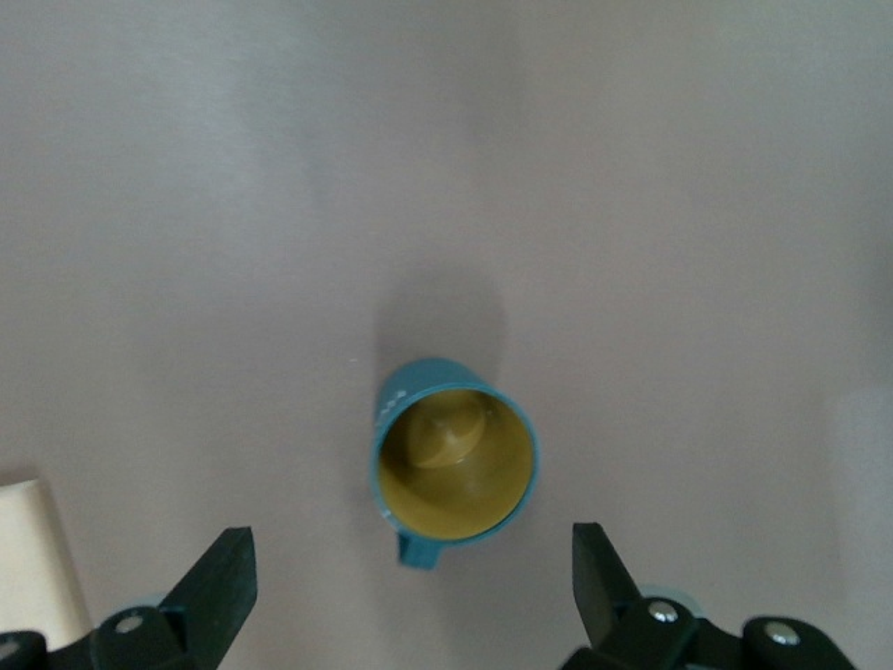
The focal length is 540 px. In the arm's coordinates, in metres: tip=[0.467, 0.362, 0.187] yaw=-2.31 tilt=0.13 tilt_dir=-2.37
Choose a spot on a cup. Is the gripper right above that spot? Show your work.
Cup: pixel (454, 445)
Going straight down, the gripper lands at: (394, 399)
Error right in the picture ≈ 0.036 m
Error up in the picture ≈ -0.027 m
Picture right, in the arm's axes = (cos(yaw), sin(yaw)) = (cos(-2.31), sin(-2.31)) = (-0.674, -0.739)
Picture up, in the arm's axes = (-sin(yaw), cos(yaw)) = (0.739, -0.674)
Move = error right · picture right + error up · picture up = 0.036 · (-0.674, -0.739) + (-0.027) · (0.739, -0.674) = (-0.044, -0.008) m
Target = tip + move = (0.467, 0.362) + (-0.044, -0.008) = (0.423, 0.354) m
Length of the move = √((-0.044)² + (-0.008)²) = 0.045 m
Lined up (within 0.02 m)? 0.045 ≥ 0.02, so no
